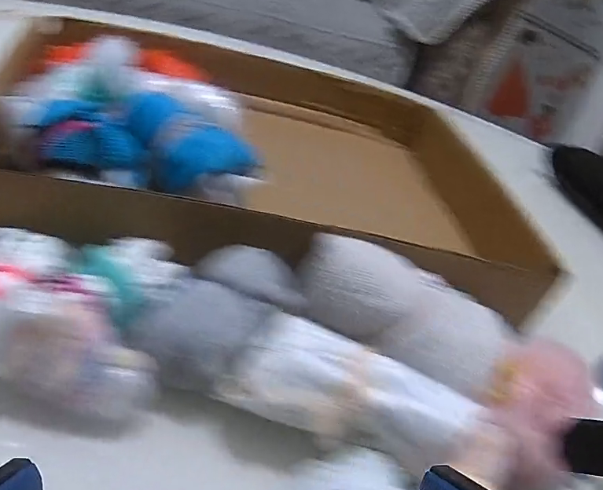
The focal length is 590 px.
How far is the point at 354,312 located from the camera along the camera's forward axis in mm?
242

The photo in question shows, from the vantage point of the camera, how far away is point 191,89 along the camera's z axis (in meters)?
0.364

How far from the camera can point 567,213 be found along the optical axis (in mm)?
582

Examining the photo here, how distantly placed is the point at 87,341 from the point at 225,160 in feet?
0.451

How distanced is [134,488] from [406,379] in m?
0.106

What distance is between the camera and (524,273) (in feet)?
1.069

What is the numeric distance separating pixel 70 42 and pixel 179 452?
13.29 inches

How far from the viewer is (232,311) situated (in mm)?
218

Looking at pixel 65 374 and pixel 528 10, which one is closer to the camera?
pixel 65 374

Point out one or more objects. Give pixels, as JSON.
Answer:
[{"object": "shallow cardboard box", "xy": [434, 267]}]

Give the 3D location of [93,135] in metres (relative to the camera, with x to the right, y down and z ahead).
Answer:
(-0.099, -0.056, 0.271)

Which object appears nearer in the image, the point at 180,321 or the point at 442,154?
the point at 180,321

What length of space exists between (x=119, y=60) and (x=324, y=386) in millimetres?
234

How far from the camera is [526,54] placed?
1.668m

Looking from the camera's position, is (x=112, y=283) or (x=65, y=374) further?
(x=112, y=283)

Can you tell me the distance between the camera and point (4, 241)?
220 millimetres

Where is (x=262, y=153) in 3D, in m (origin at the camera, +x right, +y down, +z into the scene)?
(-0.027, -0.065, 0.412)

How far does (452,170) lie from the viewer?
0.450 meters
